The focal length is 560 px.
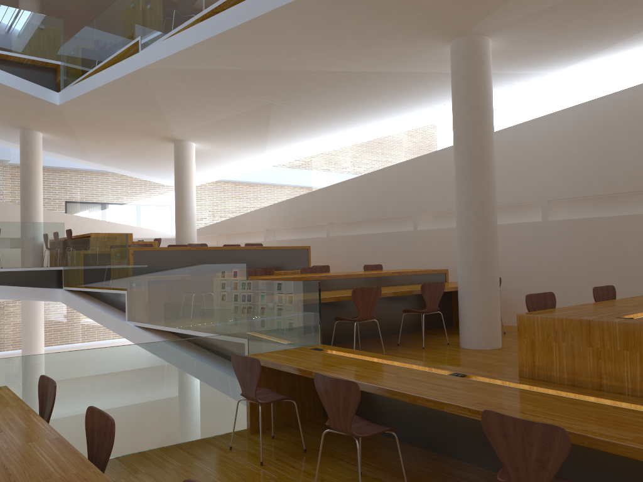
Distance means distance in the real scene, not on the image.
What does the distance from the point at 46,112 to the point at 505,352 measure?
9029mm

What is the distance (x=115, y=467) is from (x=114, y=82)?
600 centimetres

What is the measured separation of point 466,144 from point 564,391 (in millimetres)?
3348

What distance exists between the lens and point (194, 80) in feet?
25.3

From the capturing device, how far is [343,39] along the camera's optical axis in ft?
19.8

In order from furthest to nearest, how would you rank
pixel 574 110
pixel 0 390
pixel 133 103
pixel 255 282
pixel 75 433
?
pixel 133 103 → pixel 574 110 → pixel 255 282 → pixel 75 433 → pixel 0 390

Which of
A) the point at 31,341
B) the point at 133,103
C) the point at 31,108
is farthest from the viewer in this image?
the point at 31,341

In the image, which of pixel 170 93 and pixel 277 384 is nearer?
pixel 277 384

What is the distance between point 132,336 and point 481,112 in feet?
17.3

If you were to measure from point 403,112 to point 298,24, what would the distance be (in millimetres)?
3554

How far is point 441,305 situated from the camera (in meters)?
7.49

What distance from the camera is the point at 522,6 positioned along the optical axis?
5.11 meters

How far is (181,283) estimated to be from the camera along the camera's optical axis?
21.8 feet

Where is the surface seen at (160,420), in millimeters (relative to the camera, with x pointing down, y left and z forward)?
(1304, 1172, 4051)

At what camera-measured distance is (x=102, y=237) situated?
27.4ft

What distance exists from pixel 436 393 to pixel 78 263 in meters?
7.60

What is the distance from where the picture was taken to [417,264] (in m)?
8.81

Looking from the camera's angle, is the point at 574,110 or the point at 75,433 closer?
the point at 75,433

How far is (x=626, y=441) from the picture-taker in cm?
218

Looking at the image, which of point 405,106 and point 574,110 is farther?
point 405,106

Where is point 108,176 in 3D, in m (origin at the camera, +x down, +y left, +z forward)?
(-1.71, 5.65, 14.80)

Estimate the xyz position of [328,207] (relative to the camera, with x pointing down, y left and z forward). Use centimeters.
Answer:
(-64, -13, 1057)

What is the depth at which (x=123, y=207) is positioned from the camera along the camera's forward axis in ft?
49.2
